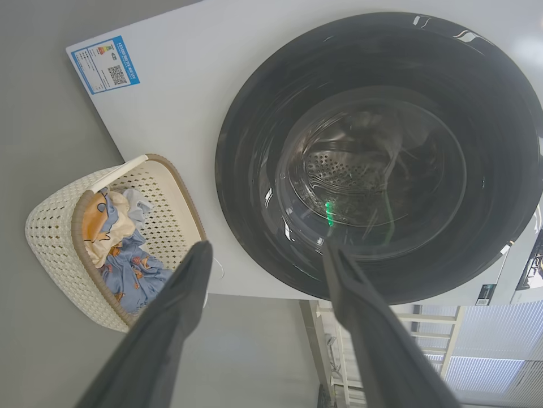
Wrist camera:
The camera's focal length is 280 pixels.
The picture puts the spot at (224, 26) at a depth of 35.2 cm.
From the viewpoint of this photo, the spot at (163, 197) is 53.2 cm away.
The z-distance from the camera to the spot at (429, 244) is 46.6 cm.
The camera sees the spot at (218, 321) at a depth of 87.5 cm.
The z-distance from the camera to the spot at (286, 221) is 52.3 cm.
